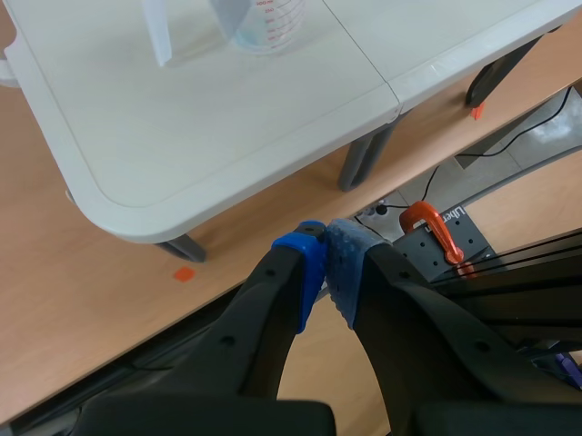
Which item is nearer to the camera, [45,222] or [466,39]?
[466,39]

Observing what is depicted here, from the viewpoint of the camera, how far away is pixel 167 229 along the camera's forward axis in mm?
279

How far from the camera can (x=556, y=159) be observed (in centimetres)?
51.9

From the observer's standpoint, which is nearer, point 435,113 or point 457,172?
point 435,113

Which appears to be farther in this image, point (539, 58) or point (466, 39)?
point (539, 58)

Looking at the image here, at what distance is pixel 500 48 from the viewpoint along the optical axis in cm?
32.1

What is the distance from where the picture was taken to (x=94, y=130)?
11.42 inches

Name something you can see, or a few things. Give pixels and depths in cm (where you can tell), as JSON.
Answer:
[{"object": "clear beaker", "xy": [268, 22]}, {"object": "orange clamp", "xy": [436, 232], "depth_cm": 46.9}]

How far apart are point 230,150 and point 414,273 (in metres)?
0.228

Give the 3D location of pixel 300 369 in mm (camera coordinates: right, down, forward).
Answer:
(9, 194, 480)

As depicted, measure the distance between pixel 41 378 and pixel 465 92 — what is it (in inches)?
28.50

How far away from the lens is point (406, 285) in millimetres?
86

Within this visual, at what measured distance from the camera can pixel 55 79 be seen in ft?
0.985

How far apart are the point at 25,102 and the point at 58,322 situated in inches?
13.40

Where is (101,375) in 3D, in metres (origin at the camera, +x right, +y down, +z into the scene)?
(-0.283, 0.222, 0.521)

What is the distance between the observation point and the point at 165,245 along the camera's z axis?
0.380m

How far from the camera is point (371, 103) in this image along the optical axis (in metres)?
0.304

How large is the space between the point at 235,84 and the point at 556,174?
47.9 centimetres
